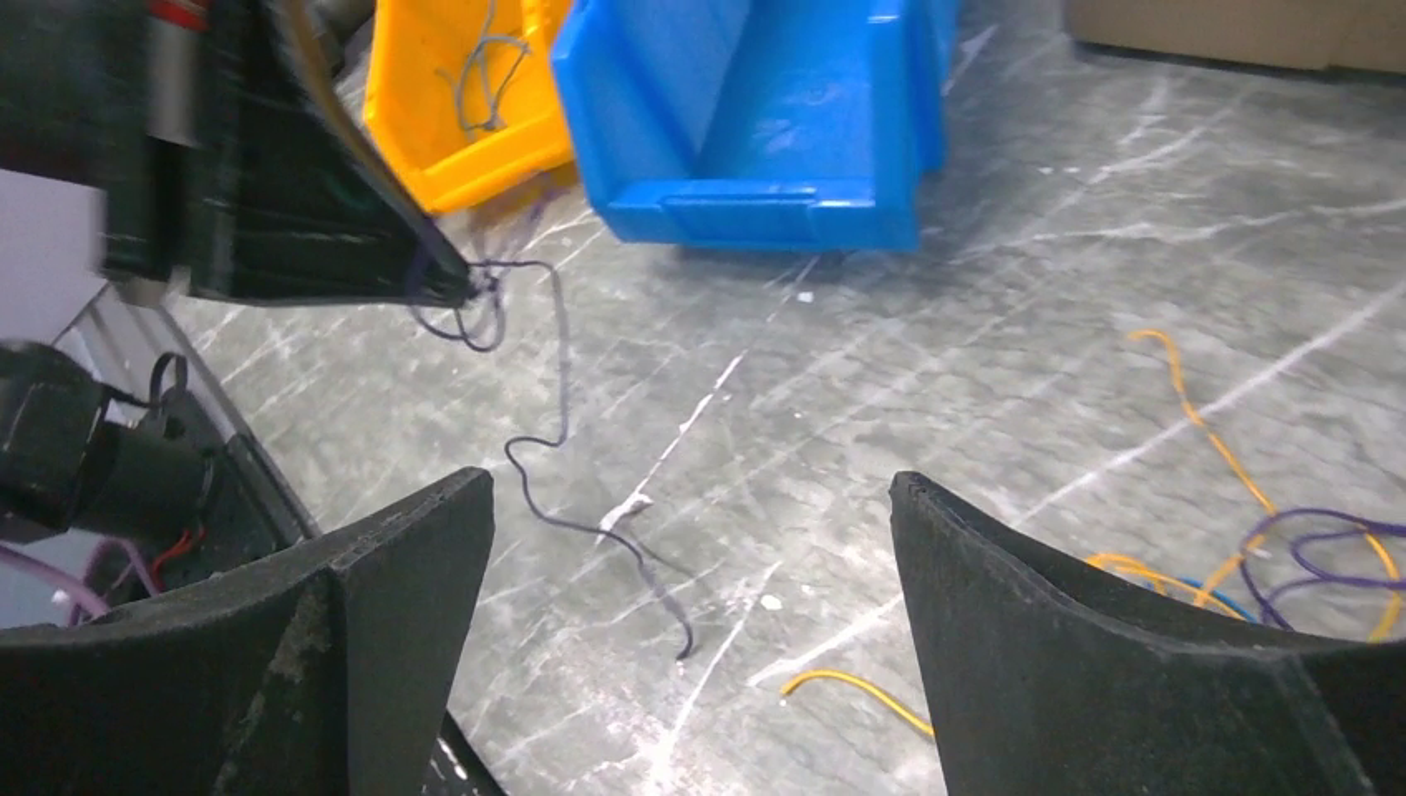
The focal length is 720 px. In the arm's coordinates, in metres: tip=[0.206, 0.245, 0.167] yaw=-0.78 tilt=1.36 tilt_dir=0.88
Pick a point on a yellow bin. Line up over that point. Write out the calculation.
Yellow bin: pixel (476, 150)
Going straight down, the gripper lands at: (860, 612)
Gap right in the picture ~ -0.189 m
Gap up in the picture ~ 0.264 m
Picture right, in the arm's axes = (cos(yaw), sin(yaw)) = (cos(-0.78), sin(-0.78)) = (0.711, -0.703)
Picture up, in the arm's axes = (-sin(yaw), cos(yaw)) = (0.703, 0.711)
Move = gap right * picture right + gap up * picture up = -0.189 * (0.711, -0.703) + 0.264 * (0.703, 0.711) = (0.051, 0.321) m
Goal = tip + move = (0.206, 0.245) + (0.051, 0.321) = (0.257, 0.566) m
Length of the move = sqrt(0.051**2 + 0.321**2) = 0.325 m
Lined up before moving (within 0.02 m)? 0.325 >= 0.02, so no
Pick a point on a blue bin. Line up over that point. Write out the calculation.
Blue bin: pixel (753, 106)
Going straight down, the gripper lands at: (860, 612)
Gap right in the picture ~ -0.034 m
Gap up in the picture ~ 0.277 m
Picture right, in the arm's axes = (cos(yaw), sin(yaw)) = (cos(-0.78), sin(-0.78)) = (0.711, -0.703)
Picture up, in the arm's axes = (-sin(yaw), cos(yaw)) = (0.703, 0.711)
Move = gap right * picture right + gap up * picture up = -0.034 * (0.711, -0.703) + 0.277 * (0.703, 0.711) = (0.171, 0.221) m
Goal = tip + move = (0.206, 0.245) + (0.171, 0.221) = (0.377, 0.466) m
Length of the move = sqrt(0.171**2 + 0.221**2) = 0.279 m
Lined up before moving (within 0.02 m)? 0.279 >= 0.02, so no
